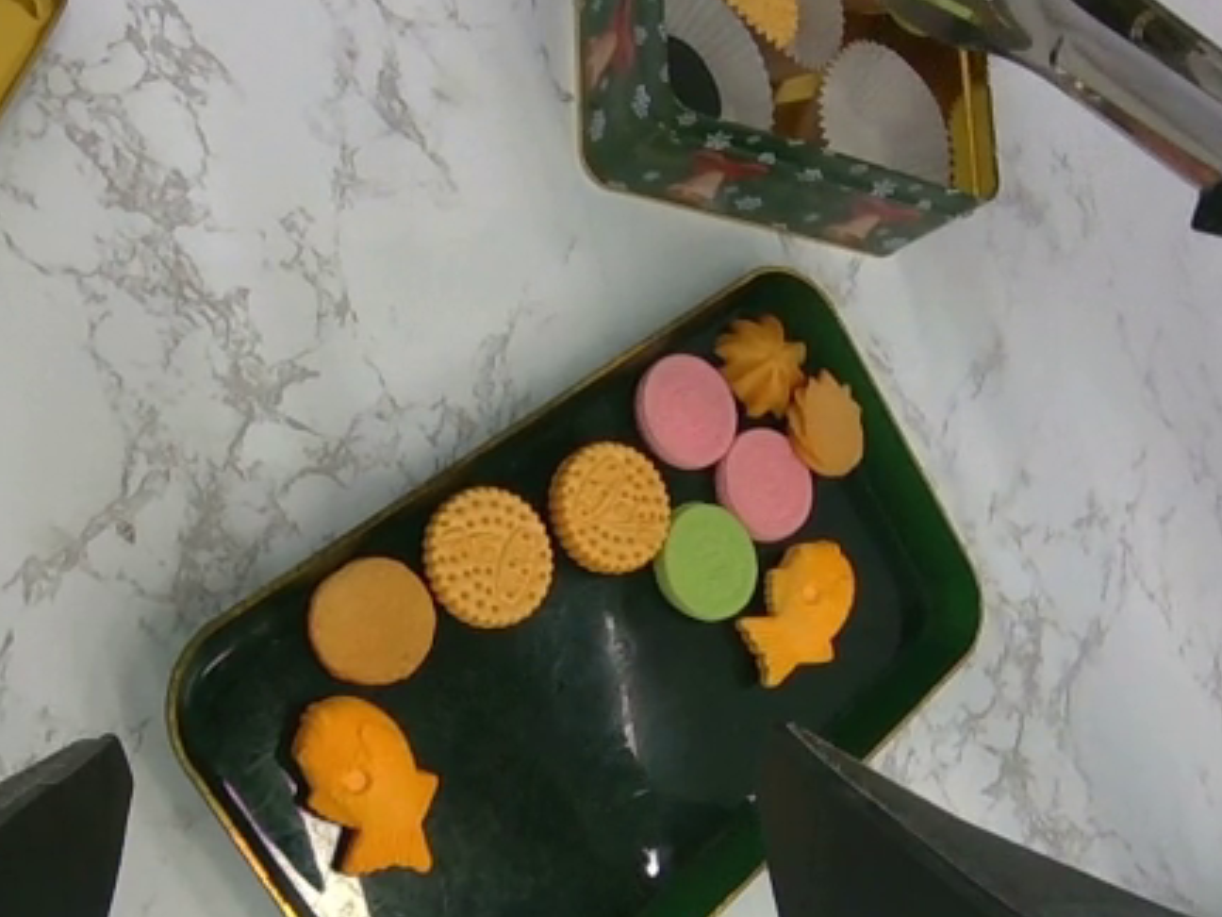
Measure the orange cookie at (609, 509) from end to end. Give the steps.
Physical span ≈ 4.7 cm
Edge pixels: (609, 442), (609, 573)
Span in the image = 573 - 442 = 131 px
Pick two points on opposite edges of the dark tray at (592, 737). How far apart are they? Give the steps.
Physical span ≈ 18.1 cm
Edge pixels: (459, 462), (741, 886)
Span in the image = sqrt((741 - 459)^2 + (886 - 462)^2) = 509 px
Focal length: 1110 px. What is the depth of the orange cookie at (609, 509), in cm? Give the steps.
Distance = focal length * physical span / span in the image = 1110 * 4.7 / 131 = 39.8 cm
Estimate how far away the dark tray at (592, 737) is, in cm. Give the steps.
Distance = focal length * physical span / span in the image = 1110 * 18.1 / 509 = 39.5 cm
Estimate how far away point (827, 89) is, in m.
0.445
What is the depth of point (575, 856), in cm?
38.9
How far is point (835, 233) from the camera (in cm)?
47.1
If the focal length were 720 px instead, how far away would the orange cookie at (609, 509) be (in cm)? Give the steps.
Distance = focal length * physical span / span in the image = 720 * 4.7 / 131 = 25.8 cm
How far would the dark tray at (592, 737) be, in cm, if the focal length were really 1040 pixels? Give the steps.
Distance = focal length * physical span / span in the image = 1040 * 18.1 / 509 = 37.0 cm
